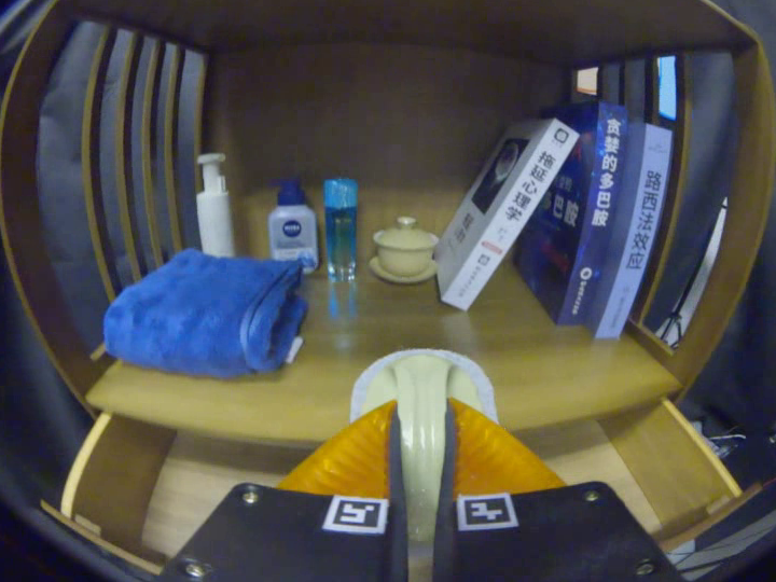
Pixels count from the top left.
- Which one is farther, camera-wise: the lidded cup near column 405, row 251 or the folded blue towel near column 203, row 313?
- The lidded cup
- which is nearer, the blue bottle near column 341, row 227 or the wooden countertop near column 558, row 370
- The wooden countertop
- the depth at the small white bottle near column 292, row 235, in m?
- 0.419 metres
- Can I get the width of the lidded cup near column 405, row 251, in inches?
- 2.8 inches
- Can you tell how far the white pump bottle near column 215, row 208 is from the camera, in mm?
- 368 millimetres
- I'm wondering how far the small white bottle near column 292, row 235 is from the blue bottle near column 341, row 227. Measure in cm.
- 6.7 centimetres
